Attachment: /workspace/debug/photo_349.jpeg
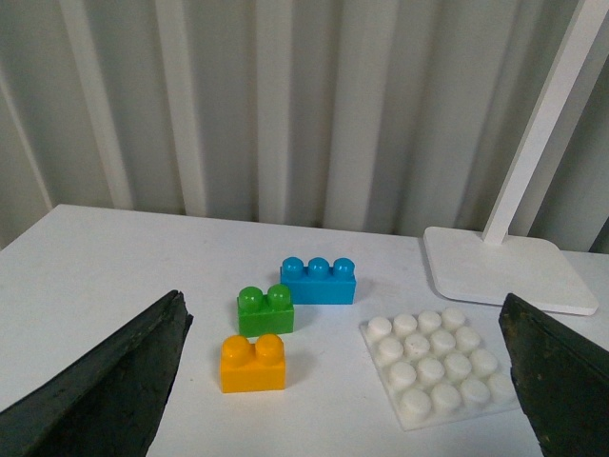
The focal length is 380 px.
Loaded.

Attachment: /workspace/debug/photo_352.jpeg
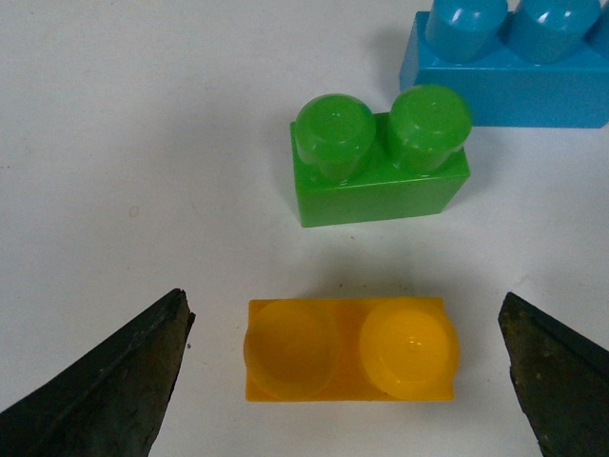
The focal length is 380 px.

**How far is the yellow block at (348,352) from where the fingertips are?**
~1.8 cm.

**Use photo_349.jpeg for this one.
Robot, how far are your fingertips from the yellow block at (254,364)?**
~29.7 cm.

